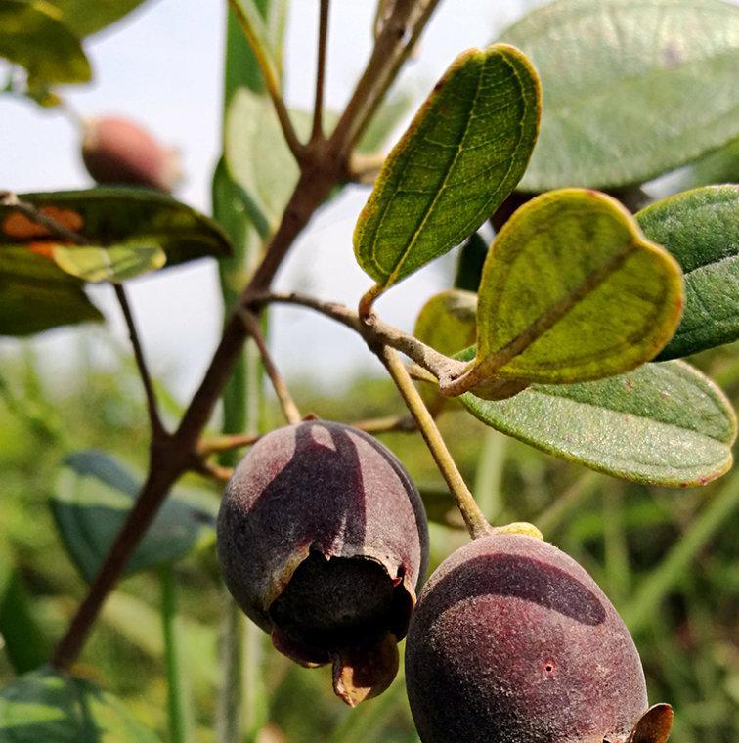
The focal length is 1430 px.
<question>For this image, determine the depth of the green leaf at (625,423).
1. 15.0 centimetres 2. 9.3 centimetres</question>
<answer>2.</answer>
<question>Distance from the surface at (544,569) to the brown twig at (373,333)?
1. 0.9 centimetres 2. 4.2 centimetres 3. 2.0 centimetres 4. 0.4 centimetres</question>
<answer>3.</answer>
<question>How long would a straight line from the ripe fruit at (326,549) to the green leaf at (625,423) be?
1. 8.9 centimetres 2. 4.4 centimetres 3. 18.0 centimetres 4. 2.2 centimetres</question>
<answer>4.</answer>
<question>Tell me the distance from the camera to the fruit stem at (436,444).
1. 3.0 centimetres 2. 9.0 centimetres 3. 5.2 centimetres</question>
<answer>2.</answer>
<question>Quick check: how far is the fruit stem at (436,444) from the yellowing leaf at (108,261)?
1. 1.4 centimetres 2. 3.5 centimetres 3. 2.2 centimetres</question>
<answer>2.</answer>
